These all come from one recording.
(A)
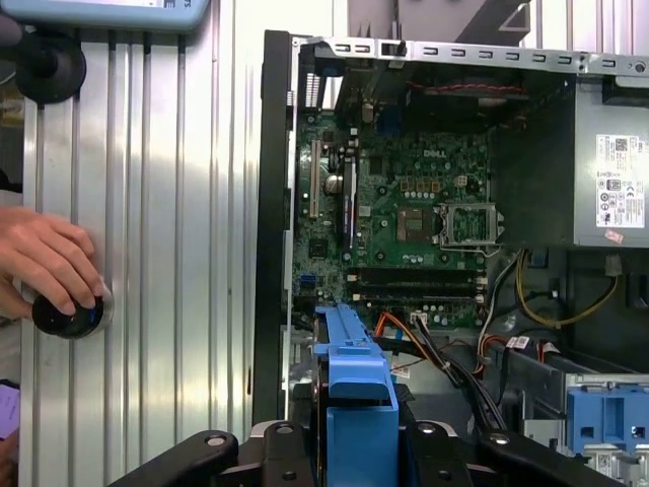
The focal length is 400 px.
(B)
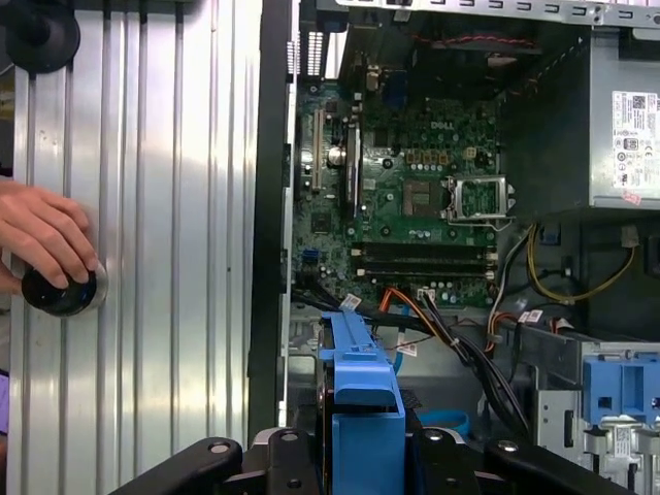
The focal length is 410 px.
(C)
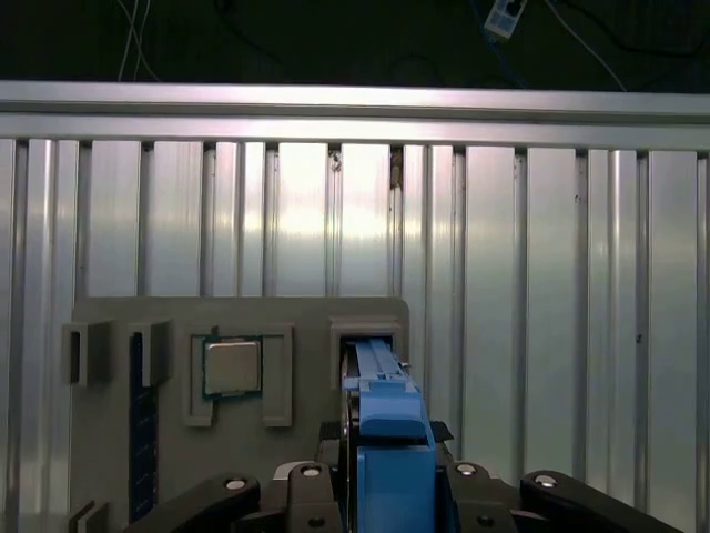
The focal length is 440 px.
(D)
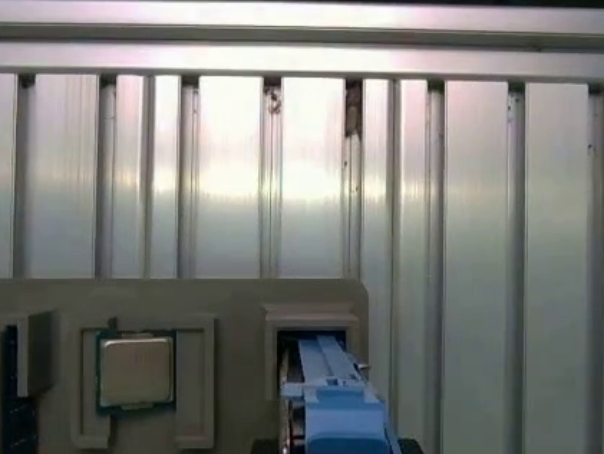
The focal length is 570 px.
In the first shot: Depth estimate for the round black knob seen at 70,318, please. Maybe 40.3 cm.
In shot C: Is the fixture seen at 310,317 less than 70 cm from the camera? yep
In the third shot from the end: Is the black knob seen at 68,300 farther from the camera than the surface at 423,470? yep
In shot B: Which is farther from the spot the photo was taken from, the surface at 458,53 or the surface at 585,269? I'd go with the surface at 585,269.
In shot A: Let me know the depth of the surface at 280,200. The surface at 280,200 sits about 29.9 cm away.
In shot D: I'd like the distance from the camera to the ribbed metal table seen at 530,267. The ribbed metal table seen at 530,267 sits about 27.8 cm away.
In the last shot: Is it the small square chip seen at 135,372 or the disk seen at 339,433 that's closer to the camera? The disk is nearer the lens.
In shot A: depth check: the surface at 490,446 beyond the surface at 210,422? nope
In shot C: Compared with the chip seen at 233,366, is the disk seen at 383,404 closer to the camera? yep
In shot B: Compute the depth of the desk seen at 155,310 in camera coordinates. The depth is 45.1 cm.
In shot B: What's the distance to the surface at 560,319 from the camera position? It's 41.0 cm away.
